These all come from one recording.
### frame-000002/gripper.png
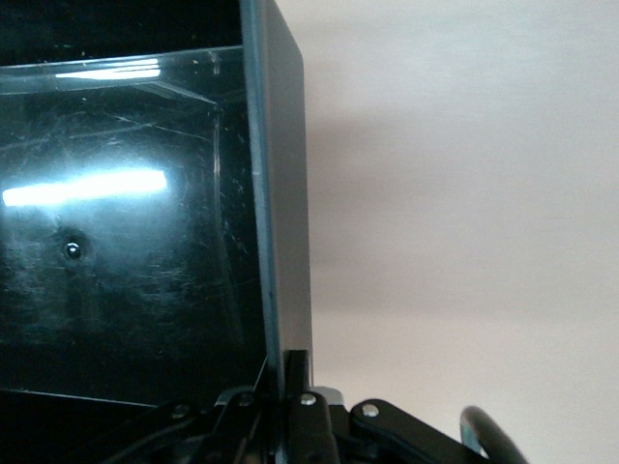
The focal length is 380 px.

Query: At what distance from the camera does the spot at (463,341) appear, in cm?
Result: 38.4 cm
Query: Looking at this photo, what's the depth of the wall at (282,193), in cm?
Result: 11.8 cm
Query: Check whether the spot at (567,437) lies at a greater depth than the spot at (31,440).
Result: yes
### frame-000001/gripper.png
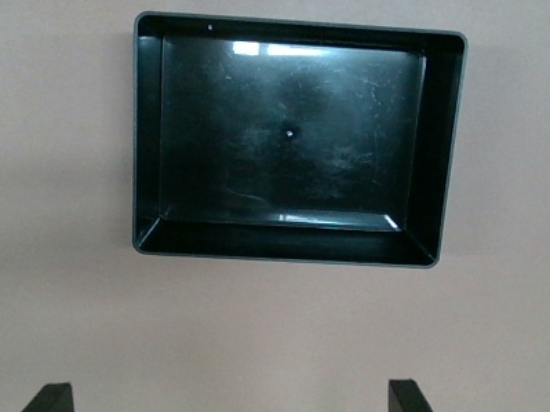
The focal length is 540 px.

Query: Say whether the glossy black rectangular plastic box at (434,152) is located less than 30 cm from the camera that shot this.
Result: no
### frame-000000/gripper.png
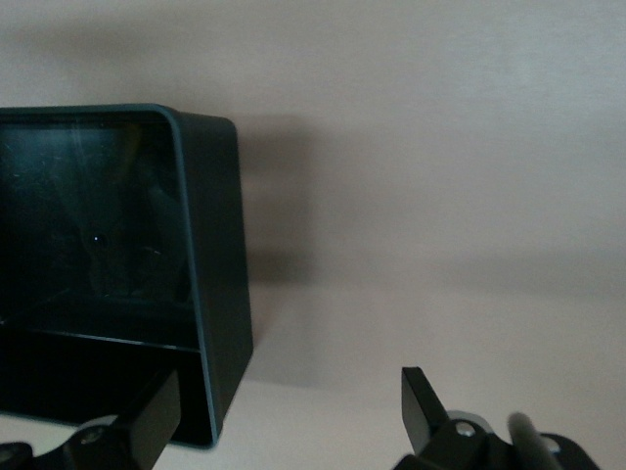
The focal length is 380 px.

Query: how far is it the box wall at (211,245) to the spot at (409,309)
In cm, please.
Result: 17.3 cm
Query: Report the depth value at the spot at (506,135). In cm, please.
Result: 26.4 cm
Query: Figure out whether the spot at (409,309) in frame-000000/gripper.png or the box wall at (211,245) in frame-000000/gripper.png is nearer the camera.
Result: the box wall at (211,245) in frame-000000/gripper.png
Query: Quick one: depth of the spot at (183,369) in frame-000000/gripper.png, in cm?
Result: 33.0 cm
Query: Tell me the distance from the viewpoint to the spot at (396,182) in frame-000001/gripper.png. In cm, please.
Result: 65.7 cm
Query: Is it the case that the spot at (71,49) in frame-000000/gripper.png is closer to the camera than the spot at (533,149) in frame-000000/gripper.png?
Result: no
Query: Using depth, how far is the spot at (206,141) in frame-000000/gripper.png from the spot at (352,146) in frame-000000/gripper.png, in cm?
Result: 10.9 cm
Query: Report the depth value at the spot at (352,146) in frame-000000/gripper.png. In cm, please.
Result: 28.9 cm
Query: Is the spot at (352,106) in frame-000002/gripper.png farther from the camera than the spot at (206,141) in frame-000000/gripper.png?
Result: yes
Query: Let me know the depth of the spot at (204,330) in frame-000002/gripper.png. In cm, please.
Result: 22.6 cm
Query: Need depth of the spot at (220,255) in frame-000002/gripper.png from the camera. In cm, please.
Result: 21.3 cm
